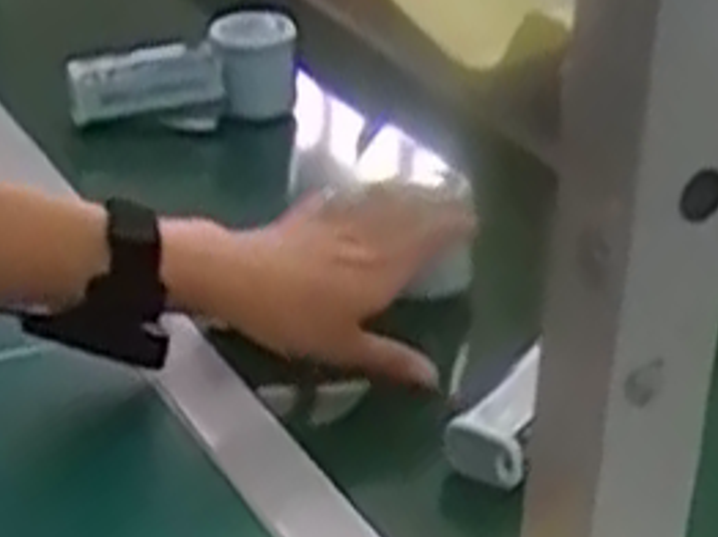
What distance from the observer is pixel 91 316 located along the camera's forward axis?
0.81 m

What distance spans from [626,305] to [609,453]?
2.03 inches

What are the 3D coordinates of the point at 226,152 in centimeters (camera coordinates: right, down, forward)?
(-9.6, -8.4, 124.7)

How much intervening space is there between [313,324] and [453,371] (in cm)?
13.1

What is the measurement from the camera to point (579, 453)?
1.624ft

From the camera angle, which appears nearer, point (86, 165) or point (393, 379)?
point (393, 379)

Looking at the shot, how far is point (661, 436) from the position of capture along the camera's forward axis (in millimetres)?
487

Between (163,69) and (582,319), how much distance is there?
73.8 centimetres

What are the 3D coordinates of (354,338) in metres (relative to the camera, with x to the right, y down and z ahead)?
(-0.002, 0.035, 0.835)

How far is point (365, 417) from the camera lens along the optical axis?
90.5cm

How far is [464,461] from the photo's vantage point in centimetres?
79.7

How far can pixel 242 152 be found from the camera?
1.26m

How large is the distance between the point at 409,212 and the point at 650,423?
0.41 metres

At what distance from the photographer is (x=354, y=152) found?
1.35 metres

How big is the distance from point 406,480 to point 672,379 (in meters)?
0.45

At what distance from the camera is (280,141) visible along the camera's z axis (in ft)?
4.17

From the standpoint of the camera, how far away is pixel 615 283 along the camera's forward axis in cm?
45.6

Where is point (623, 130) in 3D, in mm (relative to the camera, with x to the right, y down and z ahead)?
(70, -36, 442)

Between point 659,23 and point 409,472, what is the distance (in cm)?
51.3
